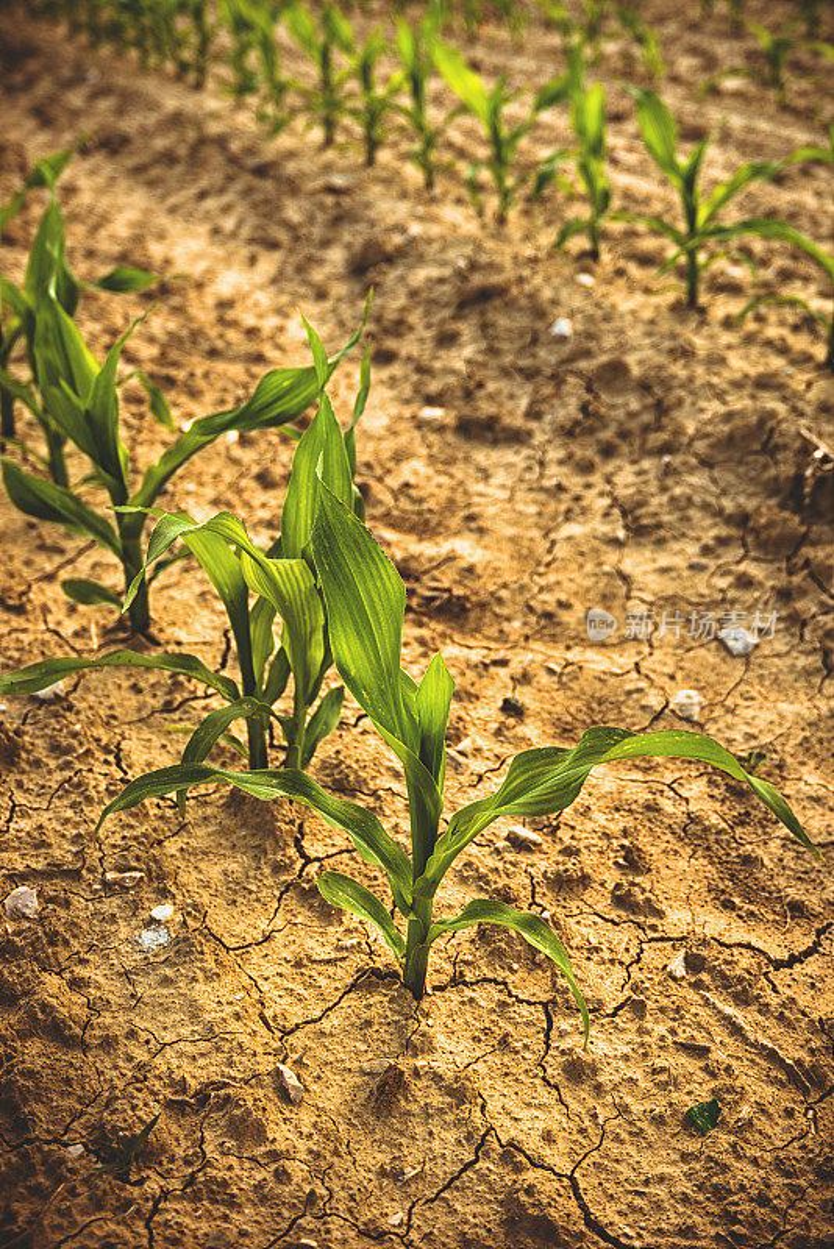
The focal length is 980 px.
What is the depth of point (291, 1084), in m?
1.476
